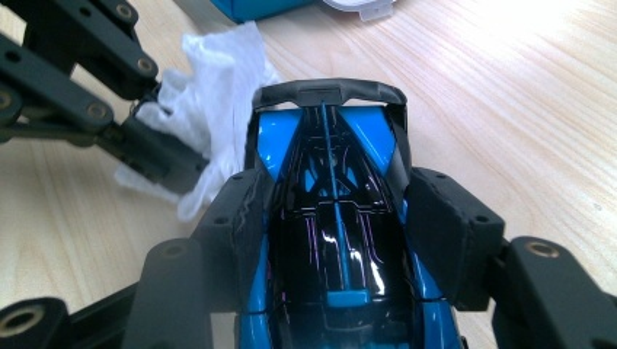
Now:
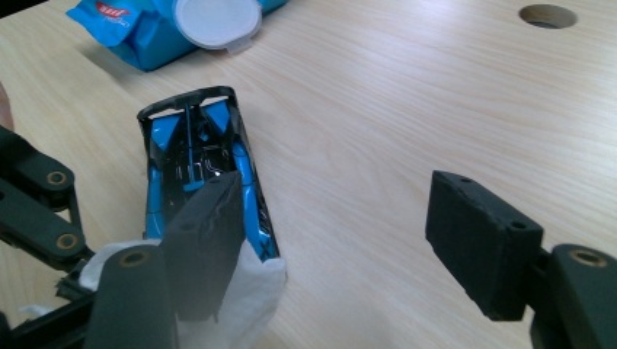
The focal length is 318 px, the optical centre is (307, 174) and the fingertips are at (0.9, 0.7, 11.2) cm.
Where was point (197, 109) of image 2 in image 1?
[330, 111]
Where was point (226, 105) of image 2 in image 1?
[385, 118]
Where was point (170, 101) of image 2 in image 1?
[291, 88]
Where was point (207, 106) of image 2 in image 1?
[345, 109]
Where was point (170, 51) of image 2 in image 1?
[279, 2]
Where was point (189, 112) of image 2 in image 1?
[326, 118]
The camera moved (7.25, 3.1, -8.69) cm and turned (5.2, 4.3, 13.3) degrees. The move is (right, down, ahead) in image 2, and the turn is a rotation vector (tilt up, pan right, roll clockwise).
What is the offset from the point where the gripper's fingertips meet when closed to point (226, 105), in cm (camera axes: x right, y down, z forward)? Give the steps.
In image 1: (385, 118)
Lens distortion: small
Without the rotation = (385, 118) rotated by (-5.2, -4.3, -13.3) degrees = (348, 134)
Disparity in x = 348 - 226 = 122 px
Pixels from centre = 348 - 307 = 41 px
Depth = (focal length * move right - pixels from centre * move ahead) / disparity = (318 * 7.25 - 41 * (-8.69)) / 122 = (2305.5 - (-356.29)) / 122 = 2661.79 / 122 = 21.8 cm
Right of the camera = (x - centre x) * depth / focal length = (226 - 307) * 21.8 / 318 = -5.6 cm
Down from the camera = (y - centre y) * depth / focal length = (105 - 174) * 21.8 / 318 = -4.7 cm
Offset = (right, down, depth) - fingertips = (-5.6, -4.7, 21.8) - (0.9, 0.7, 11.2) = (-6.5, -5.4, 10.6) cm
Between the fingers? no
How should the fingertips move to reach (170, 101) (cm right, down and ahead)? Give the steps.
In image 1: (291, 88)
Lens distortion: small
Without the rotation = (291, 88) rotated by (-5.2, -4.3, -13.3) degrees = (252, 126)
Disparity in x = 252 - 170 = 82 px
Pixels from centre = 252 - 307 = -55 px
Depth = (focal length * move right - pixels from centre * move ahead) / disparity = (318 * 7.25 - (-55) * (-8.69)) / 82 = (2305.5 - 477.95) / 82 = 1827.55 / 82 = 22.3 cm
Right of the camera = (x - centre x) * depth / focal length = (170 - 307) * 22.3 / 318 = -9.6 cm
Down from the camera = (y - centre y) * depth / focal length = (101 - 174) * 22.3 / 318 = -5.1 cm
Offset = (right, down, depth) - fingertips = (-9.6, -5.1, 22.3) - (0.9, 0.7, 11.2) = (-10.5, -5.8, 11.1) cm
Between the fingers? no
